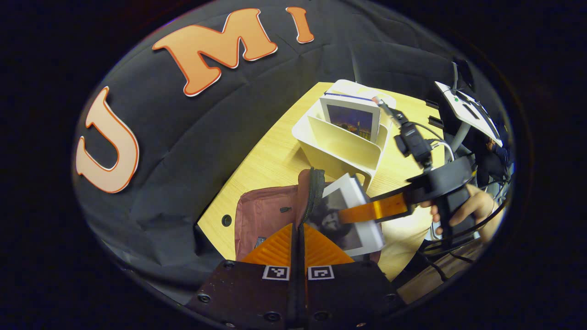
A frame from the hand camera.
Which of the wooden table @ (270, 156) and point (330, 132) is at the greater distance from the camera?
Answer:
The wooden table @ (270, 156), it's more distant.
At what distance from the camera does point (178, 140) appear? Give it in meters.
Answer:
0.300 m, roughly.
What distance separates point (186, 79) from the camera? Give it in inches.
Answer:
Around 8.9 in.
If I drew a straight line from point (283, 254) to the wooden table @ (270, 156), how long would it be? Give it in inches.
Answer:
I'd say 19.6 in.
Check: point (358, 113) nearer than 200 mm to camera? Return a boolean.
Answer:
false
